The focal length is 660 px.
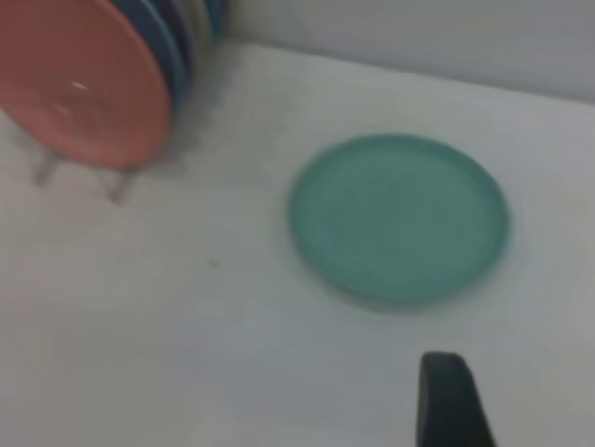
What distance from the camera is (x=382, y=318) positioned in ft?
1.797

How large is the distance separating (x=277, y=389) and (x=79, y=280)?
8.28 inches

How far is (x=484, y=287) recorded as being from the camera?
0.562 meters

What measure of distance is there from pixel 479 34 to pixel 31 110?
46.6cm

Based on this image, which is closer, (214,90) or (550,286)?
(550,286)

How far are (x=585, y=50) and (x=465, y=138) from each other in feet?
0.495

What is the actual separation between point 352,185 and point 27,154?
0.343 meters

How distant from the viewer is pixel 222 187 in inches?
25.96

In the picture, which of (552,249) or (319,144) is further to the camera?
(319,144)

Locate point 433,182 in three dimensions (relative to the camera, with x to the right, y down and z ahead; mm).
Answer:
(132, -40, 642)

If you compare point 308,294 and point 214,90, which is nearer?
point 308,294

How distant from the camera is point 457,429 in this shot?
0.096 metres

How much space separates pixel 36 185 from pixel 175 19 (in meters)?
0.225

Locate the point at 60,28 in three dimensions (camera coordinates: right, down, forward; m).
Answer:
(-0.203, -0.167, 0.577)

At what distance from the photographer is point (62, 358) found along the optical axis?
538 mm

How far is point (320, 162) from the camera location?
661 millimetres

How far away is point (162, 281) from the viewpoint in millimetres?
586

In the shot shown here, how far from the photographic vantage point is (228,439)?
1.593ft

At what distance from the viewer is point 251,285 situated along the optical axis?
57.7 cm

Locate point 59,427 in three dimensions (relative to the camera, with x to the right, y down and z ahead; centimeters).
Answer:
(-17.8, 15.3, 49.8)

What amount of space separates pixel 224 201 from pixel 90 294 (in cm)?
15.2
